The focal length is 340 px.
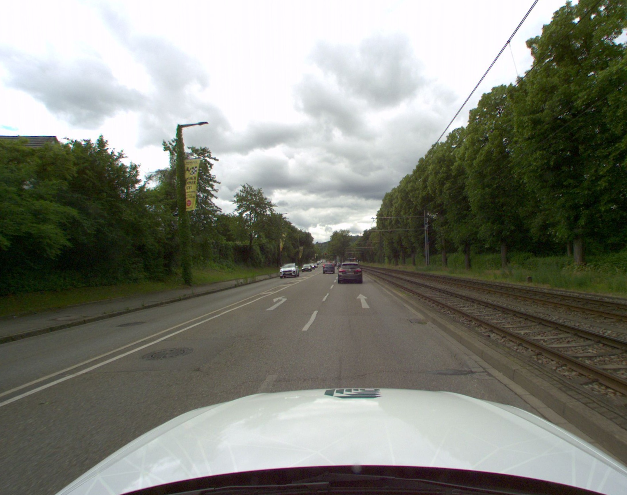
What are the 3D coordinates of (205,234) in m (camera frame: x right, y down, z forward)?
(-7.66, -0.92, 25.59)

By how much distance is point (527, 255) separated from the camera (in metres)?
23.8

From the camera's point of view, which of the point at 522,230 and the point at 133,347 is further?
the point at 522,230

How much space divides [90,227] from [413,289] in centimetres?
1625

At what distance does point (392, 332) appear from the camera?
23.1 feet

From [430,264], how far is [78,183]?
42.1 m

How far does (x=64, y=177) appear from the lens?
15.5 m

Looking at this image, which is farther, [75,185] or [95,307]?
[75,185]

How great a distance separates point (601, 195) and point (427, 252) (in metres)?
29.8

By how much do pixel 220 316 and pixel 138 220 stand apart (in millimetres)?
9884

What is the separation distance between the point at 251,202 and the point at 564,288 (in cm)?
4121

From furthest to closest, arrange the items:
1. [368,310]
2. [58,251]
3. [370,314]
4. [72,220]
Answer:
1. [72,220]
2. [58,251]
3. [368,310]
4. [370,314]

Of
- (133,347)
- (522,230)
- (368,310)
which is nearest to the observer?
(133,347)

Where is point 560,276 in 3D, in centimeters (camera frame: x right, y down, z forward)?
(1107, 128, 1399)

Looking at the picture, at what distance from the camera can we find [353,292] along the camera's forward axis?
16.6 m

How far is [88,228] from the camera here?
53.3 ft

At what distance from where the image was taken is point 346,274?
22942 millimetres

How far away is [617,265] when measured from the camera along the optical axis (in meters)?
15.1

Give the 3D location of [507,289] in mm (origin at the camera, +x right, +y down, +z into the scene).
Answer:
(10099, 2135, 16488)

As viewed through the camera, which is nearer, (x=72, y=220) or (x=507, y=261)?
(x=72, y=220)

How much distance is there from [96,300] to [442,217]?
36.9 meters

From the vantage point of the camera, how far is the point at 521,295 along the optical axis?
12.5 meters

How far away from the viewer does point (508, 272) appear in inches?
825
